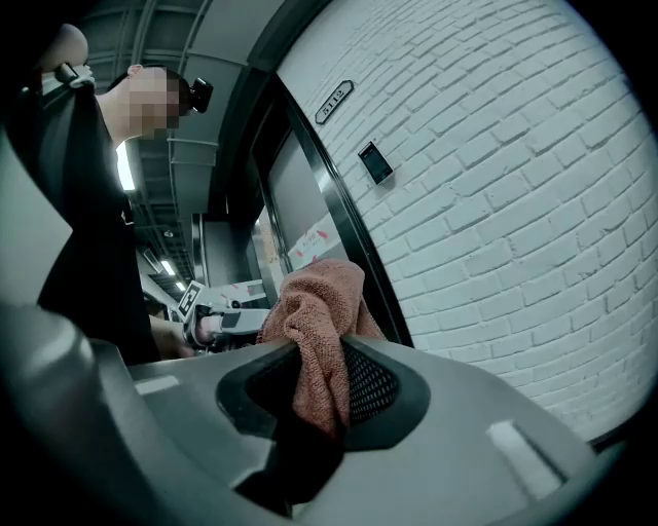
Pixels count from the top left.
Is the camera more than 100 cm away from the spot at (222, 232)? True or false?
true
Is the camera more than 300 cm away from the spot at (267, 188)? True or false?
false
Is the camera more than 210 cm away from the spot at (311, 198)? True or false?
false
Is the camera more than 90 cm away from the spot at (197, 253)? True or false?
true
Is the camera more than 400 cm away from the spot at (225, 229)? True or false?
false
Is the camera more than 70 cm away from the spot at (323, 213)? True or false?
true
